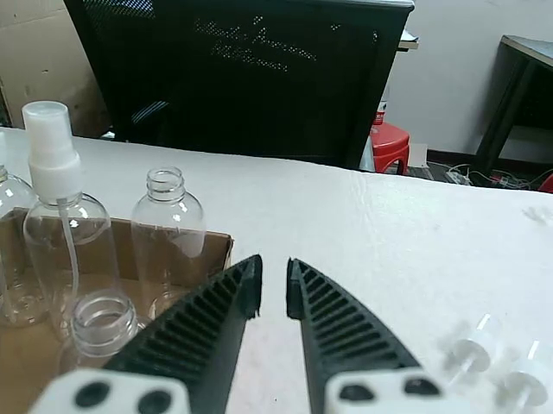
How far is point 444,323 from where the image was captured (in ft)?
1.052

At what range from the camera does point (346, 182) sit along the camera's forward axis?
50.5 centimetres

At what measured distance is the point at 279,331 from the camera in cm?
30.5

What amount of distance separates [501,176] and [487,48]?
743 mm

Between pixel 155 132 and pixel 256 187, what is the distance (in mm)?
315

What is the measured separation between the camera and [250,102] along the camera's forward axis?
0.621m

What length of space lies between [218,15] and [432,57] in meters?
1.876

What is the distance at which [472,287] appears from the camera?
361mm

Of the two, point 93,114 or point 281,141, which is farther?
point 93,114

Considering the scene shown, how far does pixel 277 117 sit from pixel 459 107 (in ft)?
6.426

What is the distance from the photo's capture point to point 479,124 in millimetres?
2286

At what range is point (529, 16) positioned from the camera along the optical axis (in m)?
1.929

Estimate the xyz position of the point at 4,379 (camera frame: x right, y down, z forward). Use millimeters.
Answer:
(-178, 110, 247)

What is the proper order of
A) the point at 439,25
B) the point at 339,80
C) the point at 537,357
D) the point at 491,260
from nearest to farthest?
the point at 537,357 → the point at 491,260 → the point at 339,80 → the point at 439,25

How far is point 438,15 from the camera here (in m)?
1.975

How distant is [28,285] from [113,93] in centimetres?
45.3

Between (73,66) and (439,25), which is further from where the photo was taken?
(439,25)

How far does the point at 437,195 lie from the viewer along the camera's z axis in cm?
50.2

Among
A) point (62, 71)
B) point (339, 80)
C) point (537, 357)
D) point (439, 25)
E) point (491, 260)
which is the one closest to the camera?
point (537, 357)

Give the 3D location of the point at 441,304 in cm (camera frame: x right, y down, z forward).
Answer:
(13.7, 8.4, 34.0)

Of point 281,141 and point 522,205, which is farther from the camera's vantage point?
point 281,141

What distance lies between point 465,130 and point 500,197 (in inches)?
79.44

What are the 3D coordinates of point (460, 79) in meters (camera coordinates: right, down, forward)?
(0.977, -0.703, 2.152)
